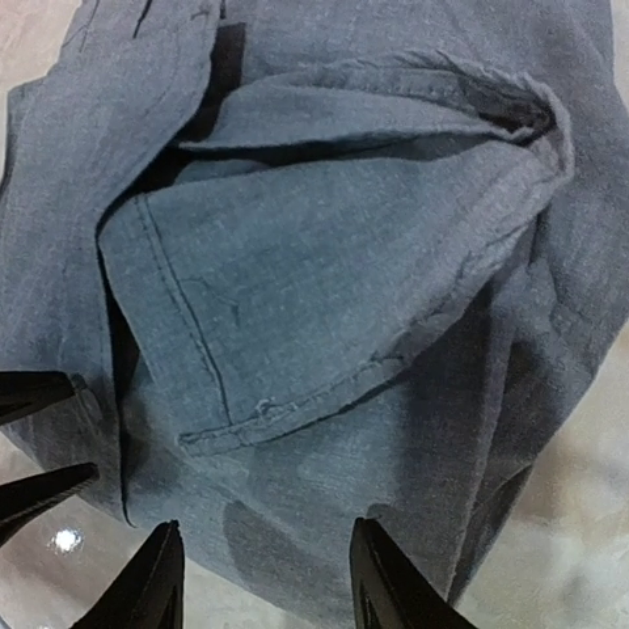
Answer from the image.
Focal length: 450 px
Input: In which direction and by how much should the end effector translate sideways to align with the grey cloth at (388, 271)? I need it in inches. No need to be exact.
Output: That's 1 in to the right.
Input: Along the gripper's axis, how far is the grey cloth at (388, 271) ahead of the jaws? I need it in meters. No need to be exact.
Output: Looks like 0.03 m.
